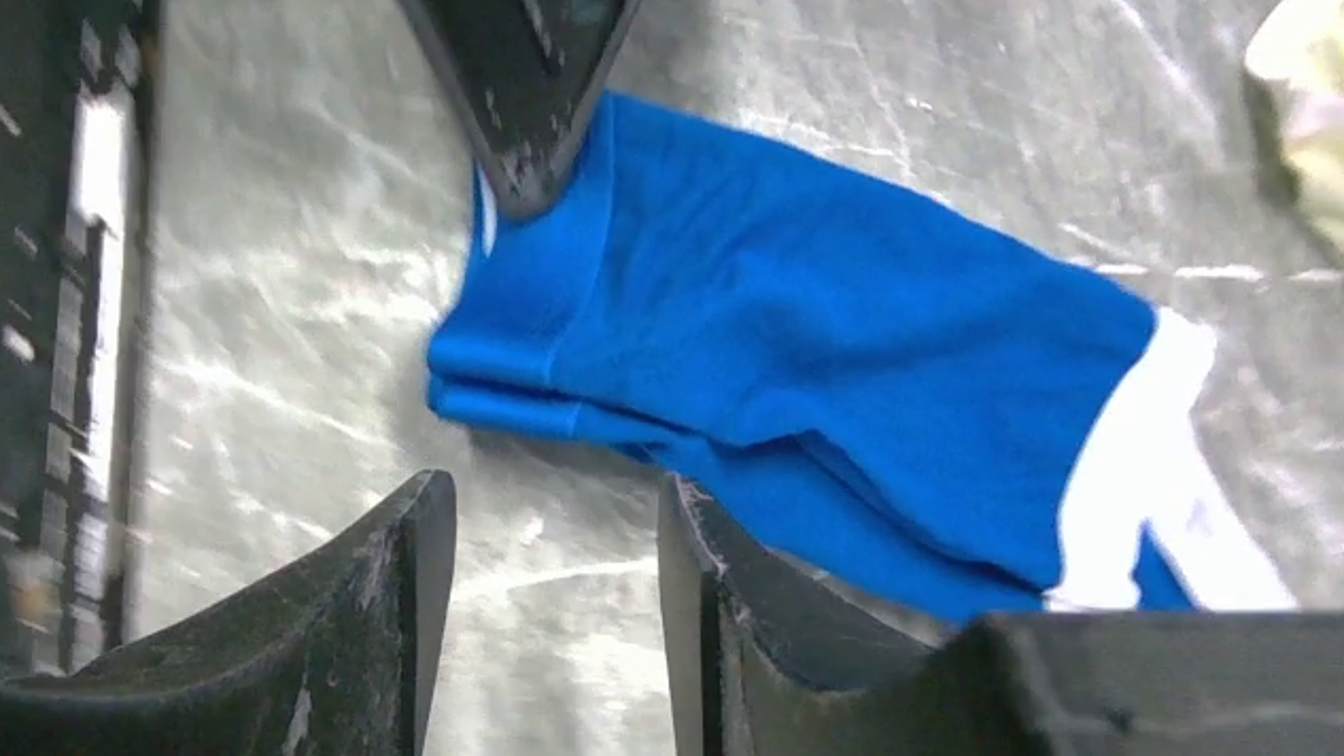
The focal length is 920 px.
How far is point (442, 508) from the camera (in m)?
0.164
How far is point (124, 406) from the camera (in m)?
0.210
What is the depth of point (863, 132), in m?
0.264
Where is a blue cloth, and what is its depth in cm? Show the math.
Pixel: (752, 319)
Edges: (479, 223), (1147, 495)
Size in the image = sqrt((1147 - 479)^2 + (495 - 223)^2) = 721 px
Actual size ≈ 18.2 cm
Distance = focal length * actual size / size in the image = 920 * 18.2 / 721 = 23.2 cm
